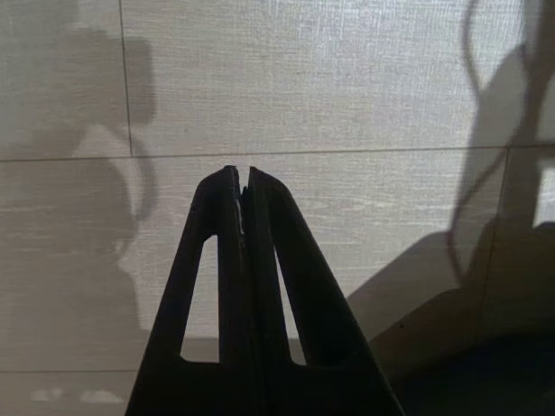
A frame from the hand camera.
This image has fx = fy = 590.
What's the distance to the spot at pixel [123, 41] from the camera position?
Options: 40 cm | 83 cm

40 cm

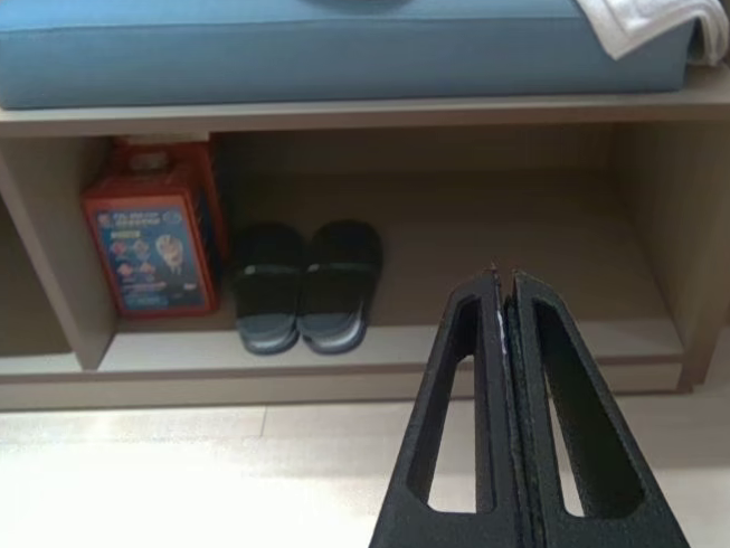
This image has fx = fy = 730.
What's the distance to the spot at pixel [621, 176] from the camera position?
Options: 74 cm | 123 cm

123 cm

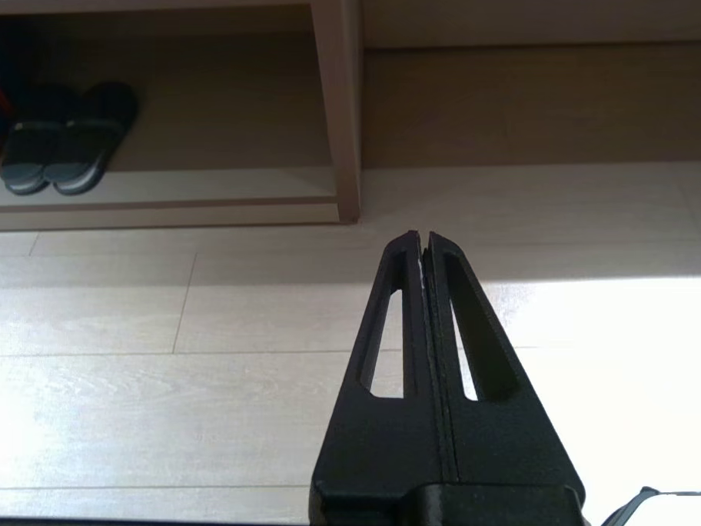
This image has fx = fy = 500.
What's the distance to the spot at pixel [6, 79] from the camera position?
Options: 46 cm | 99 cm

99 cm

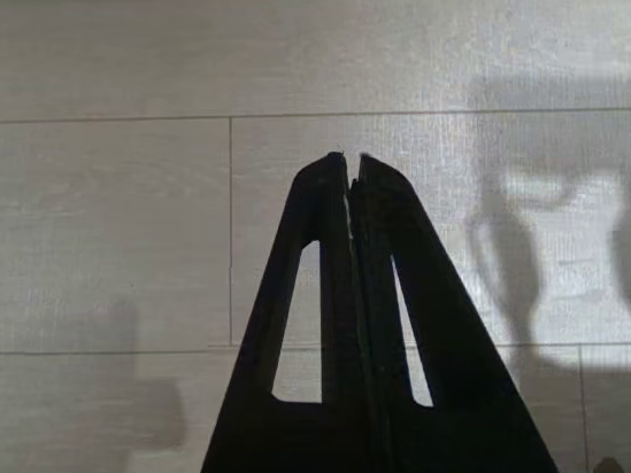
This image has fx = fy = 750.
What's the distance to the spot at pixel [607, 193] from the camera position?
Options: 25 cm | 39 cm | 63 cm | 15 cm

63 cm

